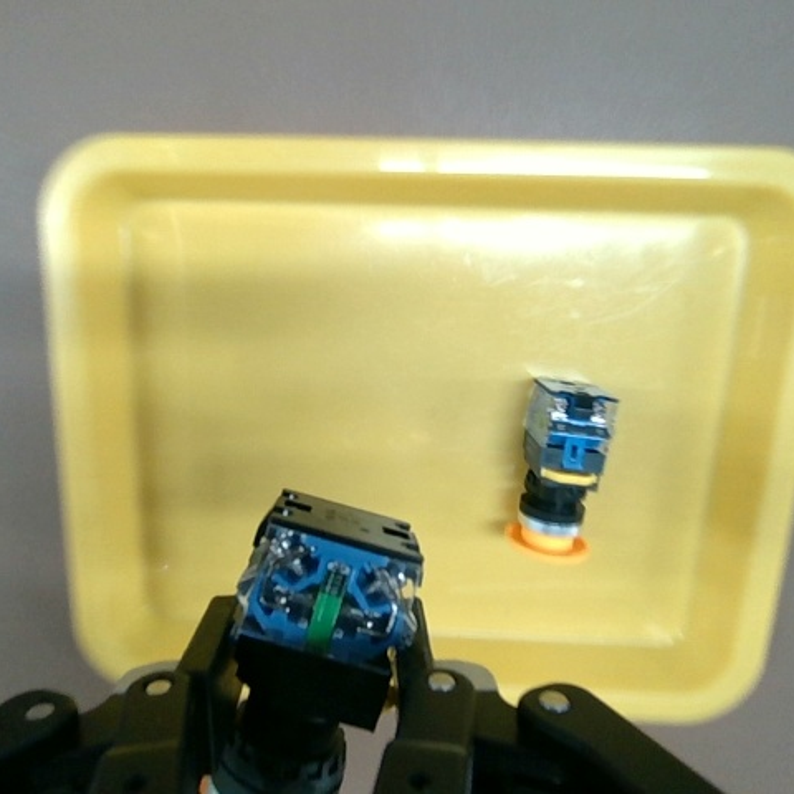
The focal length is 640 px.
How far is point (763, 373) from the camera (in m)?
0.281
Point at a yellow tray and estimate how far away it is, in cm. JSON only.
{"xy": [326, 318], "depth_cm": 29.9}
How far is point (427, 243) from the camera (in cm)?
28.9
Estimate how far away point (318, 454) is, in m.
0.314
